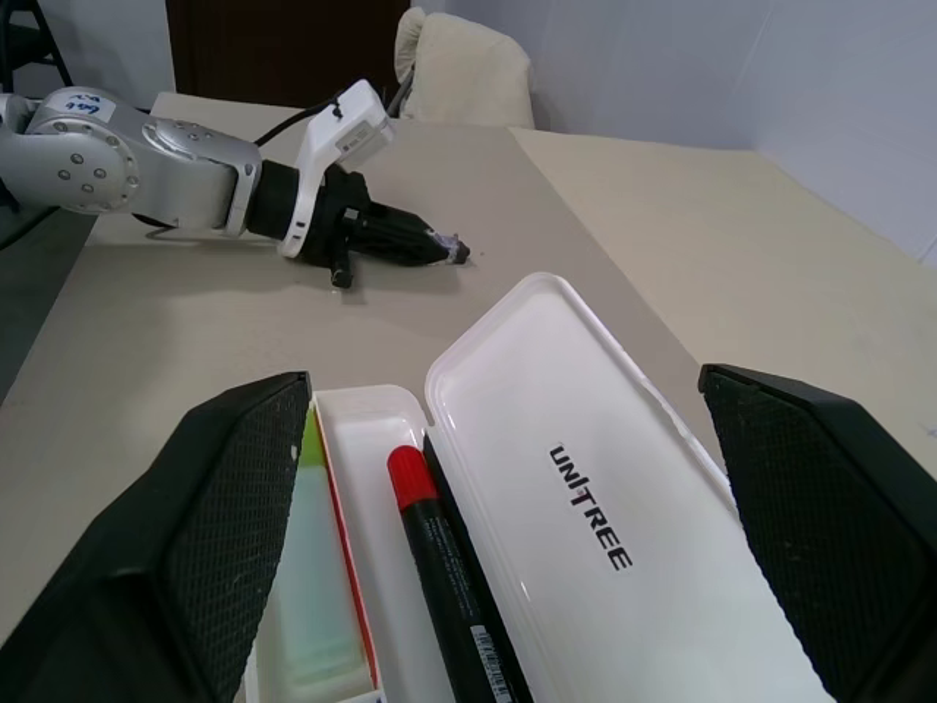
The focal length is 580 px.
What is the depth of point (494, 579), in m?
0.22
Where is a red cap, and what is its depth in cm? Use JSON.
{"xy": [412, 479], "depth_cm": 24.2}
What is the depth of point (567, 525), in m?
0.21
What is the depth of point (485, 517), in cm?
24.1
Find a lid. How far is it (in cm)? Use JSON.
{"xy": [633, 593], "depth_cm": 19.0}
